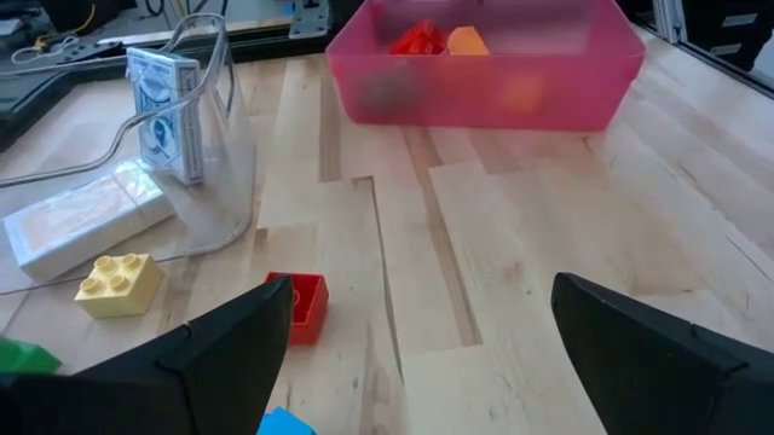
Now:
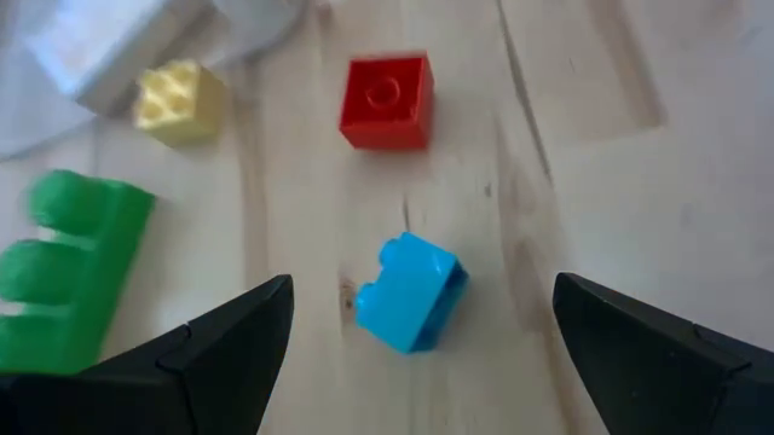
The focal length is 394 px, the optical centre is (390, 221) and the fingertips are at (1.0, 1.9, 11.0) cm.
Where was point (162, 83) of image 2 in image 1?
[112, 267]
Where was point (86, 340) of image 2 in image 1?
out of view
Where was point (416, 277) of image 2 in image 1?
out of view
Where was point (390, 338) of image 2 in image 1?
out of view
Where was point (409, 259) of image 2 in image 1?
[280, 431]
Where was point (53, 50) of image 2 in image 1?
[26, 229]
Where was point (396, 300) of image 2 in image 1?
out of view
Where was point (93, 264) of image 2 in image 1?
out of view
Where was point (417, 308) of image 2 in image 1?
out of view
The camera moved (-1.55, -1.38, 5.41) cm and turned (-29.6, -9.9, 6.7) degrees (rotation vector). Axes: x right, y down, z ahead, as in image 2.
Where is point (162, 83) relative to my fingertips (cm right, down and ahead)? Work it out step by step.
Match in image 1: (112, 267)
Lens distortion: small
Without the rotation = (112, 267) rotated by (29.6, 9.9, -6.7) degrees = (188, 89)
Shift in x = 188 - 162 = 26 px
Pixels from centre = 188 - 390 = -202 px
Depth = (focal length * move right - pixels from centre * move ahead) / shift = (394 * (-1.55) - (-202) * 5.41) / 26 = (-610.7 - (-1092.82)) / 26 = 482.12 / 26 = 18.5 cm
Right of the camera ≈ -10.9 cm
Down from the camera ≈ -6.5 cm
From the fingertips = (right, down, depth) - fingertips = (-10.9, -6.5, 18.5) - (1.0, 1.9, 11.0) = (-11.9, -8.4, 7.5) cm
Between the fingers? no
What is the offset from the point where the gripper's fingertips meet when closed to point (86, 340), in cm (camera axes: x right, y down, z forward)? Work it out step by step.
Match in image 1: out of view, so can't triangulate
Depth ≈ 17.1 cm
Right of the camera ≈ -13.4 cm
Down from the camera ≈ 5.2 cm
From the fingertips = (right, down, depth) - fingertips = (-13.4, 5.2, 17.1) - (1.0, 1.9, 11.0) = (-14.4, 3.3, 6.1) cm
Between the fingers? no
